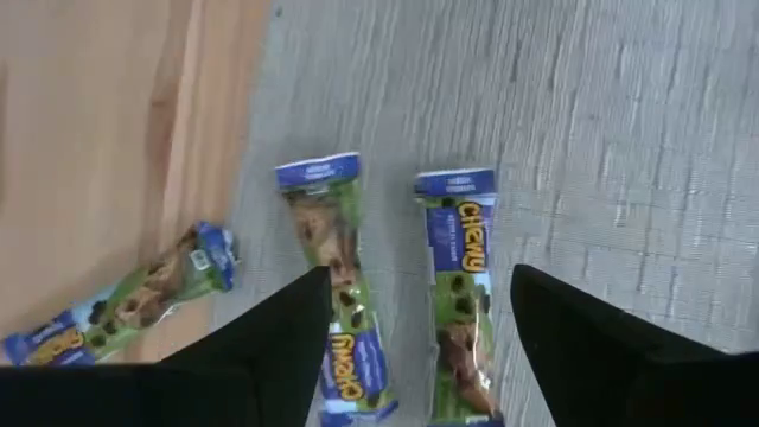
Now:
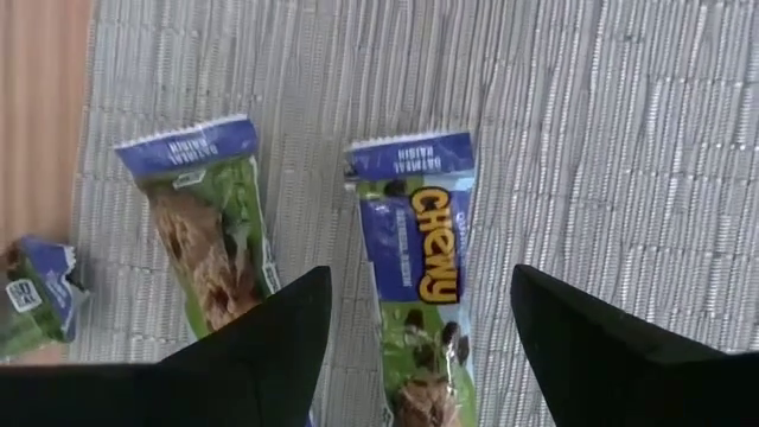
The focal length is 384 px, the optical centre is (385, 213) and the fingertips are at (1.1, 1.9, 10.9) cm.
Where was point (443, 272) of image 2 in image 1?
[476, 253]
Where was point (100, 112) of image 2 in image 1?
[254, 143]
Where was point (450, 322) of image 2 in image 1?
[479, 283]
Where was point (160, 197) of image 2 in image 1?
[298, 200]
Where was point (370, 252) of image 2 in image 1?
[431, 240]
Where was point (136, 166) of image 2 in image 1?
[284, 180]
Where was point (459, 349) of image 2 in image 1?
[484, 302]
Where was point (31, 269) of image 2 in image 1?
[203, 243]
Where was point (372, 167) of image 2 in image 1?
[433, 188]
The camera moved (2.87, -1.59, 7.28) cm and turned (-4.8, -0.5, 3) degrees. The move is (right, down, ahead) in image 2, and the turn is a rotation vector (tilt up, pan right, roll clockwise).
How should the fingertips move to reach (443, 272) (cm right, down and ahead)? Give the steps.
In image 1: (476, 253)
Lens distortion: small
With the camera's turn undone = (476, 253) rotated by (4.8, 0.5, -3) degrees = (480, 216)
Parallax in y = 216 − 272 = -56 px
Pixels from centre = 216 − 213 = 3 px
Depth = (focal length × move down − pixels from centre × move ahead) ÷ parallax = (384 × (-1.59) − 3 × 7.28) ÷ (-56) = (-610.56 − 21.84) ÷ (-56) = -632.4 ÷ (-56) = 11.3 cm
Right of the camera = (x − centre x) × depth ÷ focal length = (443 − 385) × 11.3 ÷ 384 = 1.7 cm
Down from the camera = (y − centre y) × depth ÷ focal length = (272 − 213) × 11.3 ÷ 384 = 1.7 cm
From the fingertips = (right, down, depth) − fingertips = (1.7, 1.7, 11.3) − (1.1, 1.9, 10.9) = (0.6, -0.2, 0.4) cm
Would the fingertips close on that exact spot? yes
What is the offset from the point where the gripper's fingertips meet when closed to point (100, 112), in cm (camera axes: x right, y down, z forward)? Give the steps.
In image 1: (254, 143)
Lens distortion: small
With the camera's turn undone = (254, 143) rotated by (4.8, 0.5, -3) degrees = (251, 116)
Parallax in x = 251 − 100 = 151 px
Pixels from centre = 251 − 385 = -134 px
Depth = (focal length × move right − pixels from centre × move ahead) ÷ parallax = (384 × 2.87 − (-134) × 7.28) ÷ 151 = (1102.08 − (-975.52)) ÷ 151 = 2077.6 ÷ 151 = 13.8 cm
Right of the camera ≈ -10.4 cm
Down from the camera ≈ -3.7 cm
From the fingertips = (right, down, depth) − fingertips = (-10.4, -3.7, 13.8) − (1.1, 1.9, 10.9) = (-11.5, -5.6, 2.9) cm
Would the fingertips close on that exact spot? no
